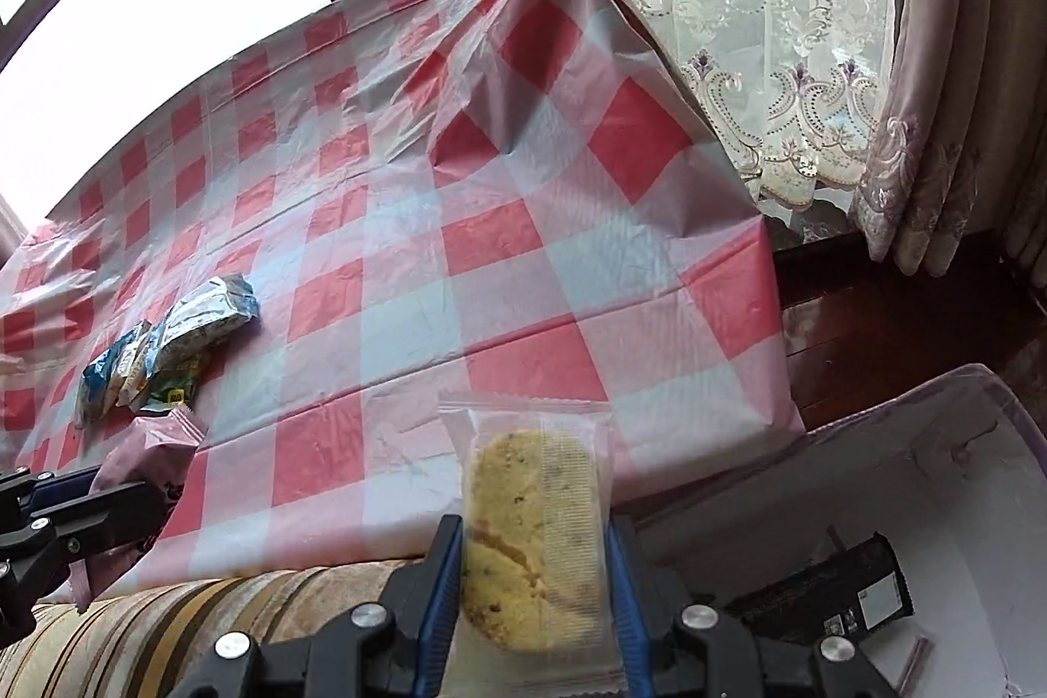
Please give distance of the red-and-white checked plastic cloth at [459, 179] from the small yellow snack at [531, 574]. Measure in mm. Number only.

299

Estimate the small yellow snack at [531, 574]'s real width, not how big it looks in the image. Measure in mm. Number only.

34

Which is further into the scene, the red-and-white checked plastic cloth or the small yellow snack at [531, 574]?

red-and-white checked plastic cloth

